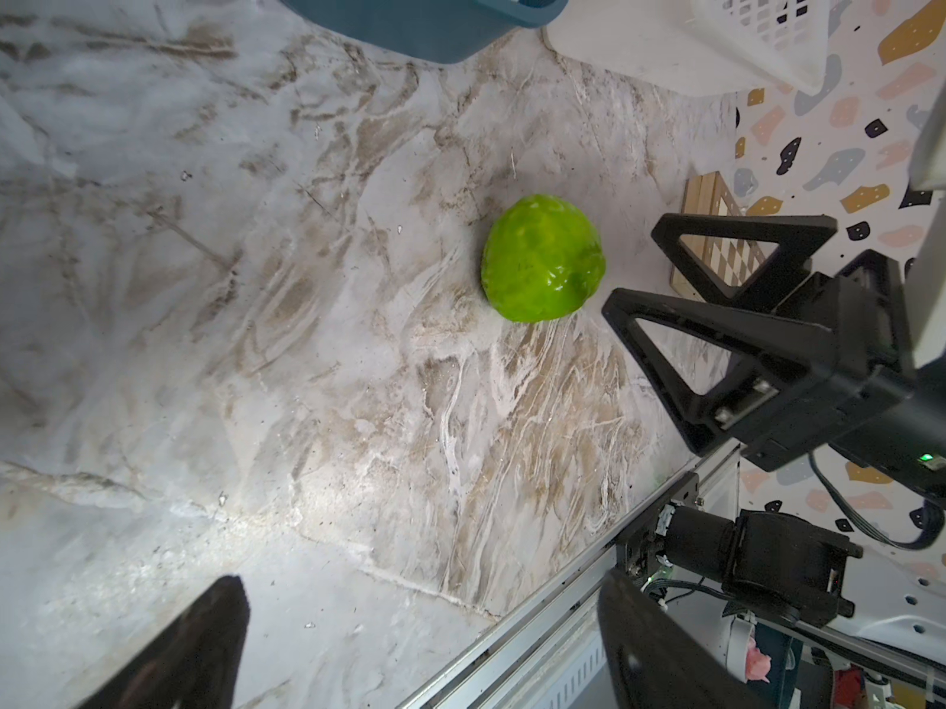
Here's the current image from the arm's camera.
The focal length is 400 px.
Current distance from fingertips to the teal basket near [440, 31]? Tell me briefly.

About 0.22 m.

